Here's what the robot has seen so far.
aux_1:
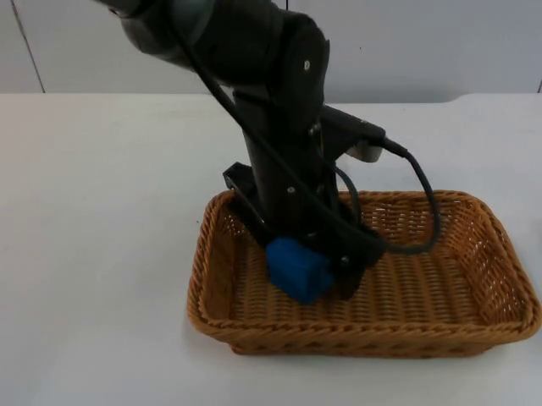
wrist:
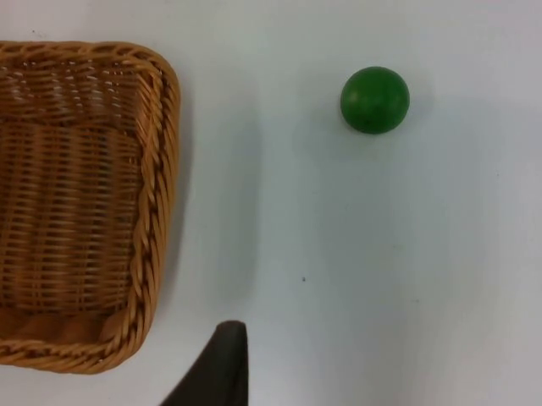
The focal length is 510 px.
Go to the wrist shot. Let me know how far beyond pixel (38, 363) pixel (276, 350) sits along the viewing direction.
about 62 millimeters
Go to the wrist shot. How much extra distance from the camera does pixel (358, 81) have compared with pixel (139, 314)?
about 61 millimeters
